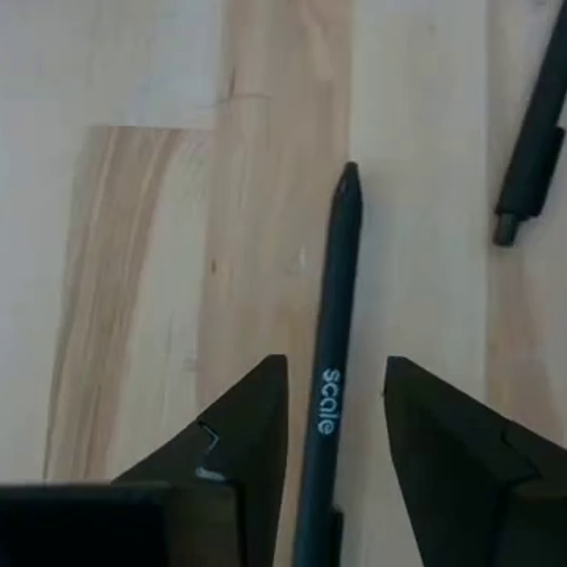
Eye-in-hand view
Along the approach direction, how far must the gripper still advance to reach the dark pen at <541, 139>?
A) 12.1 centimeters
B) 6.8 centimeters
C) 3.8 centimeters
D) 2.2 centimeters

B) 6.8 centimeters

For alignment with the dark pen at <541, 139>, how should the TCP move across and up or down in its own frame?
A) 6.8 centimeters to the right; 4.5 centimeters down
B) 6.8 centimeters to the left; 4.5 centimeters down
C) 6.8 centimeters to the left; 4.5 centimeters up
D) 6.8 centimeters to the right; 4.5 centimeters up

D) 6.8 centimeters to the right; 4.5 centimeters up

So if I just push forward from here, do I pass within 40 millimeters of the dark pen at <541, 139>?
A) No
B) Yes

A) No

